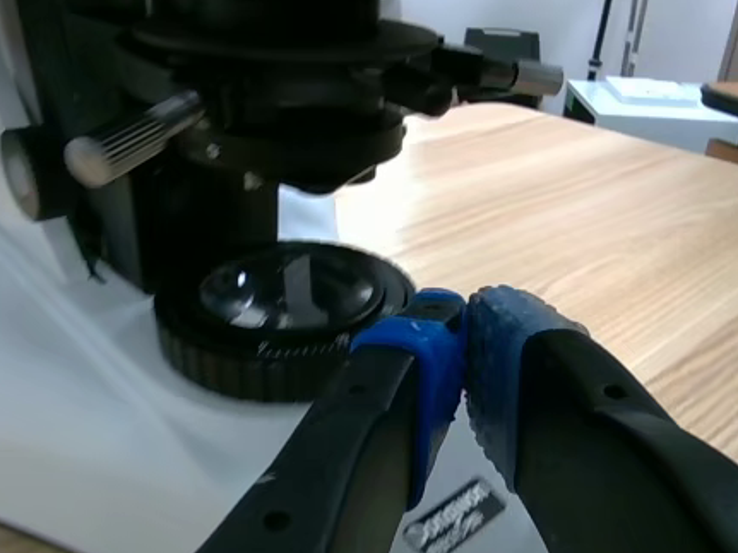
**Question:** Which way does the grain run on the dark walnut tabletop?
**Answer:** The tabletop isn't dark walnut, it's a light wood finish, with the grain running roughly lengthwise along the table.

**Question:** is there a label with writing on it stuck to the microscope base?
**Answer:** Yes, a small dark one.

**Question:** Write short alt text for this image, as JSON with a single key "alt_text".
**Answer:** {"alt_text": "Closed gripper fingers with blue tips in front of the base of a microscope on a wooden table"}

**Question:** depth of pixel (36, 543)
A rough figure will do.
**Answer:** 202 millimeters

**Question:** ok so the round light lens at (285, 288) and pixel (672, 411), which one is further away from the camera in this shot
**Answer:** pixel (672, 411)

